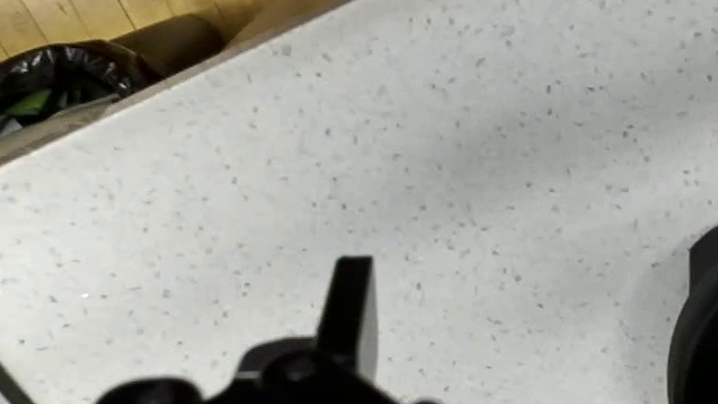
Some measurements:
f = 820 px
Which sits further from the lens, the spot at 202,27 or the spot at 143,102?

The spot at 202,27.

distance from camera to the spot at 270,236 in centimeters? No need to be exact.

34 cm.

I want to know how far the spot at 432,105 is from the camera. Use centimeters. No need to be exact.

32 cm.

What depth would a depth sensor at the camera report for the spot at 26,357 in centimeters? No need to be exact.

36 cm.

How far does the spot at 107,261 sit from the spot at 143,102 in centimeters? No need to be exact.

7 cm.

